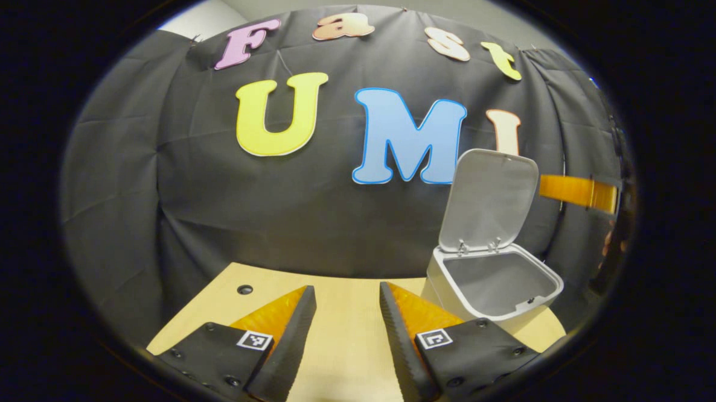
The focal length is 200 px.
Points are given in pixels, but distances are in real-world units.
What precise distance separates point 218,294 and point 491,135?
120.6 centimetres

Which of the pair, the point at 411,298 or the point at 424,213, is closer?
the point at 411,298

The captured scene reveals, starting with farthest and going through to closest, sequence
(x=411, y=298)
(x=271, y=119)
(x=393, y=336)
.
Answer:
1. (x=271, y=119)
2. (x=411, y=298)
3. (x=393, y=336)

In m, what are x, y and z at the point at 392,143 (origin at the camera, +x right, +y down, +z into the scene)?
(0.107, -0.202, 0.568)

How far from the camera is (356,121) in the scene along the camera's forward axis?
0.571 metres

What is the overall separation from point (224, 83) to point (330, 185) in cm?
67.1

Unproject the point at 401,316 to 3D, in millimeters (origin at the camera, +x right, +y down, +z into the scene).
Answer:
(26, 76, 92)

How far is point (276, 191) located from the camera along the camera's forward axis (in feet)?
2.009

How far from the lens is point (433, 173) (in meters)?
0.593

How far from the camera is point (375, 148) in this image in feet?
1.878

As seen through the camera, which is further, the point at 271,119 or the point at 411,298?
the point at 271,119

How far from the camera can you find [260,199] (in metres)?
0.615

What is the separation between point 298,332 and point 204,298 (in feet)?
2.287

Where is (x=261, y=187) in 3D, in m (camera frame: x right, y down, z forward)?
(-0.331, -0.052, 0.607)

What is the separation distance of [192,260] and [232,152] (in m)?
0.669

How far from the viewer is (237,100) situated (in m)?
0.532

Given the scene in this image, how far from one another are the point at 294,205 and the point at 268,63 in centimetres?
63.8

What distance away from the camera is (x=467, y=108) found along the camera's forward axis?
547 mm

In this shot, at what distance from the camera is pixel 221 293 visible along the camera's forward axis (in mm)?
494

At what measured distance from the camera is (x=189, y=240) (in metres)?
0.647

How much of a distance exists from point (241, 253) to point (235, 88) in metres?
0.759

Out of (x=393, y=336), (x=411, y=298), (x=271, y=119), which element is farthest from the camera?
(x=271, y=119)
